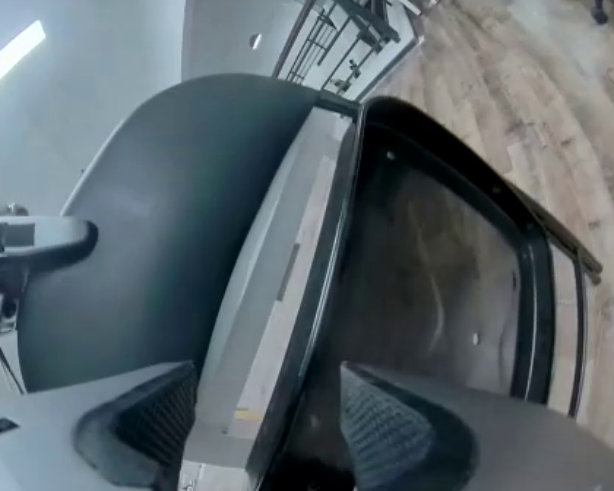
(1) Please report how much more distance separates the camera from the surface at 145,82 than from the surface at 212,105. Tell me briefly.
Solution: by 2.17 m
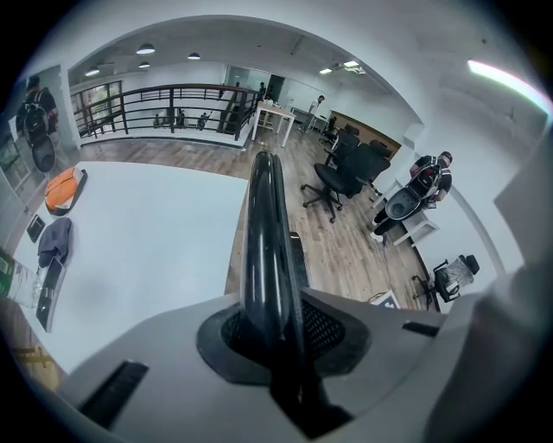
(2) Please report how much more distance separates the camera from the surface at 349,283 than from the surface at 184,242. Tell me briefly.
Solution: by 0.91 m
